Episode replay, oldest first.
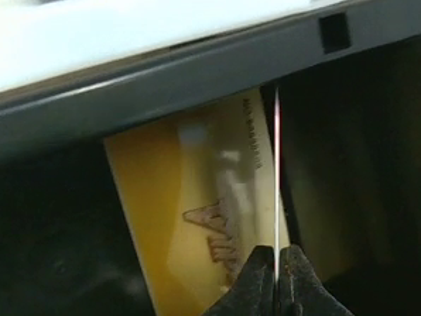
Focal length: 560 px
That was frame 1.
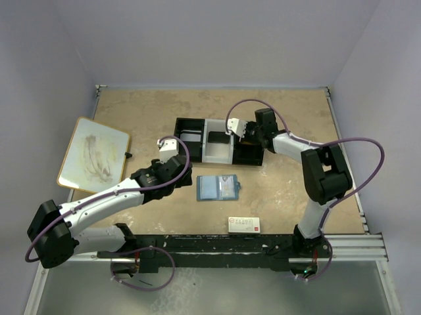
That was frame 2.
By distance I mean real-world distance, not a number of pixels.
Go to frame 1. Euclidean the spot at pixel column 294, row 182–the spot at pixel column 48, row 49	12 cm
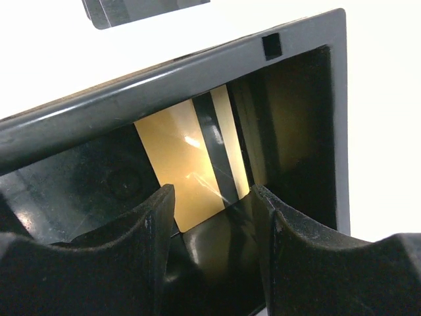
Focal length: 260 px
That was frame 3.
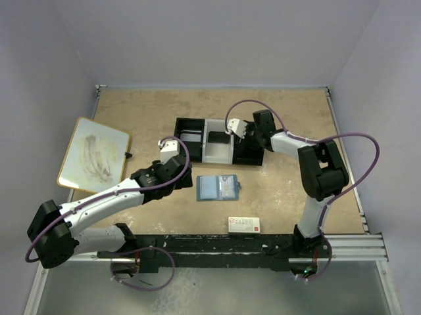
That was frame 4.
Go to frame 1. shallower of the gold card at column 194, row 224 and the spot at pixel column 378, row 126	the spot at pixel column 378, row 126
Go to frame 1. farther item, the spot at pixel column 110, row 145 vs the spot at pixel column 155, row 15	the spot at pixel column 110, row 145
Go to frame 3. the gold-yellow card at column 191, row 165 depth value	16 cm
